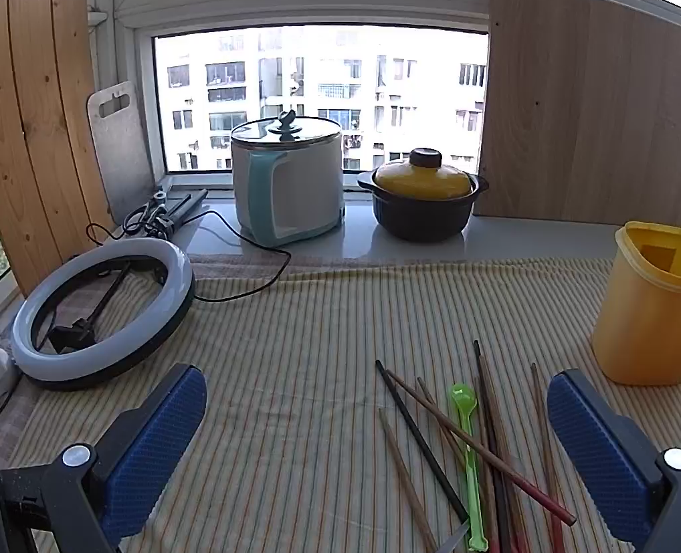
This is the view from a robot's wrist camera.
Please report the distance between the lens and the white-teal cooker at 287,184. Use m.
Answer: 0.535
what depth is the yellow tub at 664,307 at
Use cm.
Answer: 27.8
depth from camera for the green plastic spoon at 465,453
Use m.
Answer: 0.295
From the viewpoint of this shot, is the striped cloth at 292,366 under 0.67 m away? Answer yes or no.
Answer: yes
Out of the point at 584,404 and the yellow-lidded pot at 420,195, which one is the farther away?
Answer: yellow-lidded pot at 420,195
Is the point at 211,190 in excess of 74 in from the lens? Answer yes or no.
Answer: no
